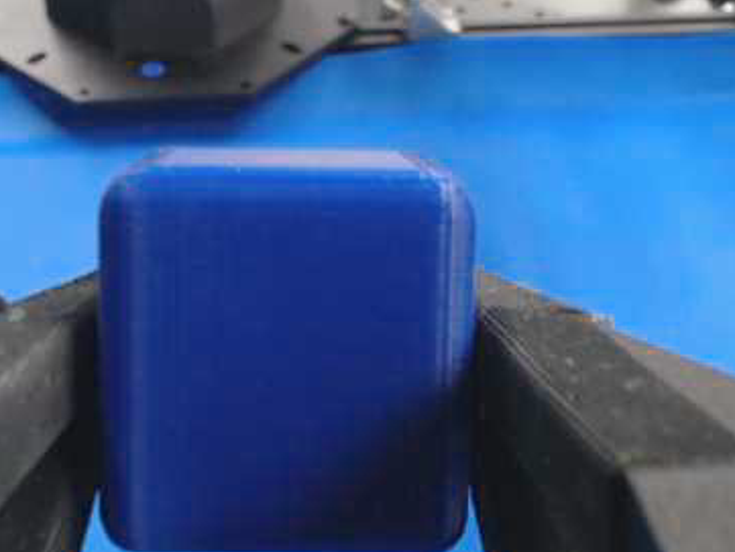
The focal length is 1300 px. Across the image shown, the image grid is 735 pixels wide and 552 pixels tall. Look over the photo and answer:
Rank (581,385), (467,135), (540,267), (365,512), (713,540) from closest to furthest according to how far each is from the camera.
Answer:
(713,540), (581,385), (365,512), (540,267), (467,135)

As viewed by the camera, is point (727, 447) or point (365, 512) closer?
point (727, 447)

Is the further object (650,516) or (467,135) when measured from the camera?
(467,135)

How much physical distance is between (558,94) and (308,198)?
55.1 cm

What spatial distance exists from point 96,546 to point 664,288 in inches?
10.55

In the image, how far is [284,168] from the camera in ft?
0.430

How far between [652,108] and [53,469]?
0.568 metres

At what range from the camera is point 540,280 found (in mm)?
572

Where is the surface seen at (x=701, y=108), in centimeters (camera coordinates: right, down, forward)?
(16.8, -8.5, 66.8)

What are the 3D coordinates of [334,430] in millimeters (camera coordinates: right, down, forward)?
(-3, 16, 133)

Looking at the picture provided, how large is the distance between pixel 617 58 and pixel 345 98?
14.2 centimetres

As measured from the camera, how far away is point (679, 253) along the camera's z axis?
23.18 inches

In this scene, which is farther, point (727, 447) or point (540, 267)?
point (540, 267)

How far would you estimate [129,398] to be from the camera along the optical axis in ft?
0.432

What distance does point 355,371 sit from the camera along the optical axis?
132 mm

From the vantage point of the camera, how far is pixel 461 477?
5.32 inches

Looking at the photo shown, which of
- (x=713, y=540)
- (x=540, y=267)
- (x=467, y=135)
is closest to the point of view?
(x=713, y=540)

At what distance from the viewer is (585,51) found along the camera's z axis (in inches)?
26.26

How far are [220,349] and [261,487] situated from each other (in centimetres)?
1.5

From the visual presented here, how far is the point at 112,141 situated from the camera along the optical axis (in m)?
0.621

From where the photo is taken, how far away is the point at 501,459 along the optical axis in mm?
140

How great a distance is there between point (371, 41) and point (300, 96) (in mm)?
52

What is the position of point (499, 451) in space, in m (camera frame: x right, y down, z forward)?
(0.014, 0.019, 0.140)
